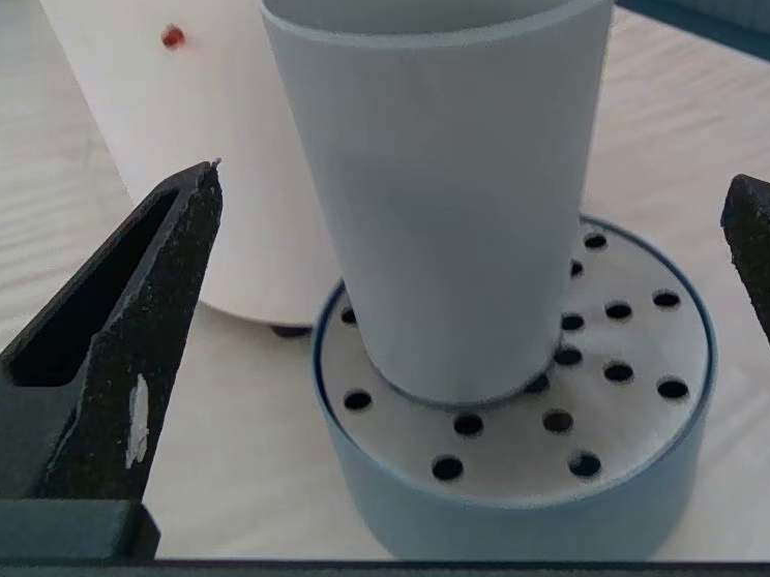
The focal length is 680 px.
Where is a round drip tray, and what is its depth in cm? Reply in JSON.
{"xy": [541, 475], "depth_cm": 16.9}
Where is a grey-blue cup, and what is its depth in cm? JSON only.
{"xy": [413, 84], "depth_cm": 12.3}
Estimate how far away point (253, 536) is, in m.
0.21
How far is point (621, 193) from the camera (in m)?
0.34
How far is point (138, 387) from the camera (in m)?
0.09
